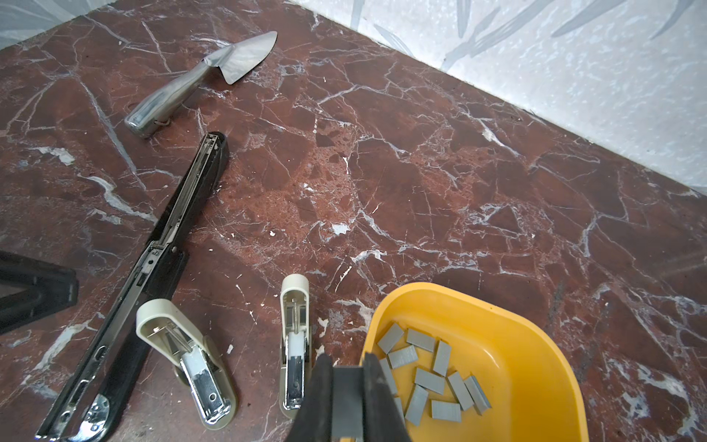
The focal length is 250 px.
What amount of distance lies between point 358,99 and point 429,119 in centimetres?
11.9

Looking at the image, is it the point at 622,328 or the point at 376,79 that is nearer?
the point at 622,328

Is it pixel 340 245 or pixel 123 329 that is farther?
pixel 340 245

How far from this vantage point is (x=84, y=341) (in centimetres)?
21.9

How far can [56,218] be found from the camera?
26.3 cm

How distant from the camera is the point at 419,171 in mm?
351

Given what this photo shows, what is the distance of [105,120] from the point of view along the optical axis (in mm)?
325

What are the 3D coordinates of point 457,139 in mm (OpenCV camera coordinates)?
(176, -121, 388)

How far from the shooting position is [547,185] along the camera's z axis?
368 mm

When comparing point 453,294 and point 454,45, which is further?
point 454,45

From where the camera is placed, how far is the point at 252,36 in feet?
1.45

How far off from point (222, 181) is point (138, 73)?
232 mm

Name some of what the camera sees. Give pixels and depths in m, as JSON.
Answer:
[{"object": "stapler", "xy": [179, 214], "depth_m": 0.253}, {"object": "staples", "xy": [430, 380], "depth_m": 0.229}, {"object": "yellow tray", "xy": [527, 367], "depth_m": 0.222}]

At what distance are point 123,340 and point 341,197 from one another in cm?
24.1

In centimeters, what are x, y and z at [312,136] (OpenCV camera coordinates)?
(-4.6, -11.5, 35.5)

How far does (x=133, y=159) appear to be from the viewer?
30.4 cm

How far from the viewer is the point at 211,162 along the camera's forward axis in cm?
28.5

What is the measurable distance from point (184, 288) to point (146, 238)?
7.1 cm
